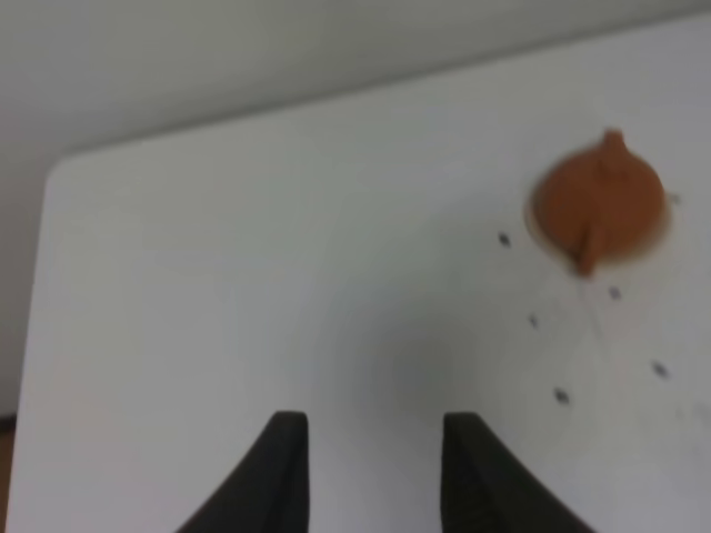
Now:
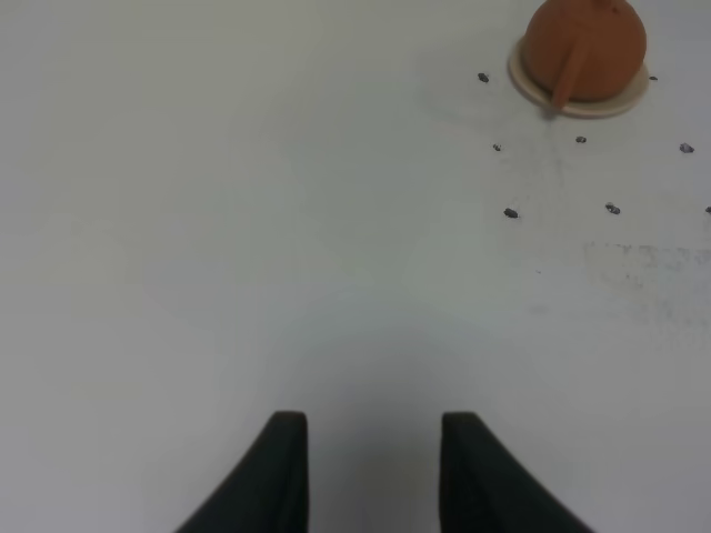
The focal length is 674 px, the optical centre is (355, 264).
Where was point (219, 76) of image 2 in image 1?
[257, 293]
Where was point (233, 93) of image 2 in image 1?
[274, 311]
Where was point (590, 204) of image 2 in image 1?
[637, 373]
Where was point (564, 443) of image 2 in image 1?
out of view
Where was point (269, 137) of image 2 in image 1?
[317, 355]
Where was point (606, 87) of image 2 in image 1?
[629, 238]
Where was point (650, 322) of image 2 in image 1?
out of view
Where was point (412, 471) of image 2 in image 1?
out of view
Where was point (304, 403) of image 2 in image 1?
out of view
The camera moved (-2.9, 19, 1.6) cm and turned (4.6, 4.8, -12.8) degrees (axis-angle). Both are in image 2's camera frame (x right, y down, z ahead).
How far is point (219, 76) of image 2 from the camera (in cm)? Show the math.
Match in image 1: (257, 293)
Lens distortion: small
Corrected for the turn = (257, 293) rotated by (-4.6, -4.8, 12.8) degrees = (188, 319)
Disparity in y = 319 - 76 = 243 px
Pixels from centre = 319 - 264 = 55 px
Depth = (focal length · move down - pixels from centre · move ahead) / disparity = (674 · 19 - 55 · 1.6) / 243 = (12806 - 88) / 243 = 12718 / 243 = 52.3 cm
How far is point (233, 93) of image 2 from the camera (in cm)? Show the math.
Match in image 1: (274, 311)
Lens distortion: small
Corrected for the turn = (274, 311) rotated by (-4.6, -4.8, 12.8) degrees = (201, 340)
Disparity in y = 340 - 93 = 247 px
Pixels from centre = 340 - 264 = 76 px
Depth = (focal length · move down - pixels from centre · move ahead) / disparity = (674 · 19 - 76 · 1.6) / 247 = (12806 - 121.6) / 247 = 12684.4 / 247 = 51.4 cm
